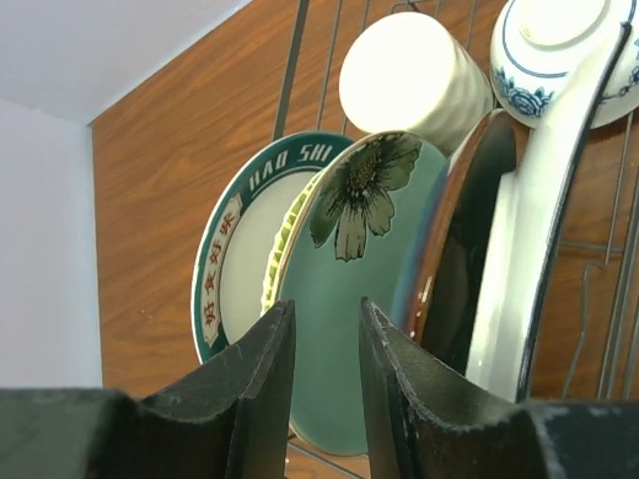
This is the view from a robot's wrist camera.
- Please give distance of pixel (316, 93) from pixel (213, 267). Report lengths in millimetres. Number only.
= 274
- Give me the depth of pixel (140, 65). Report lengths in millimetres. Number only.
= 661
- Which one's nearer, pixel (47, 97) or pixel (213, 267)?
= pixel (213, 267)
- What's the distance from my viewpoint to pixel (606, 107)? Report lengths in millimetres. Number only.
= 302
